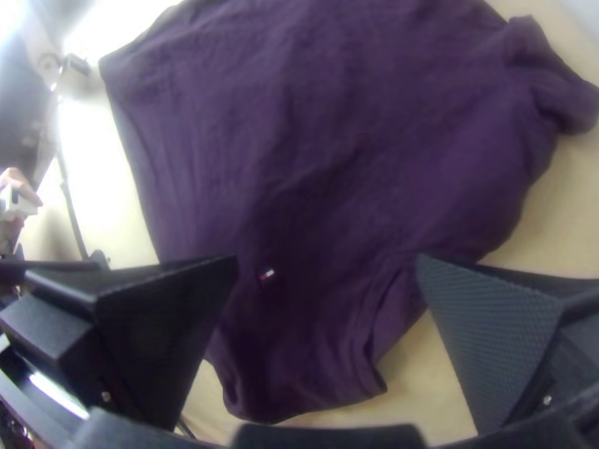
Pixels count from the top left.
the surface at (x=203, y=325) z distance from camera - 8.8 centimeters
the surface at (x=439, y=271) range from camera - 8.9 centimeters
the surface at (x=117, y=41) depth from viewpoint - 35.0 centimeters
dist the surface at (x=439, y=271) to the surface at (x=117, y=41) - 56.2 centimeters
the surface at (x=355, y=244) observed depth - 23.4 centimeters
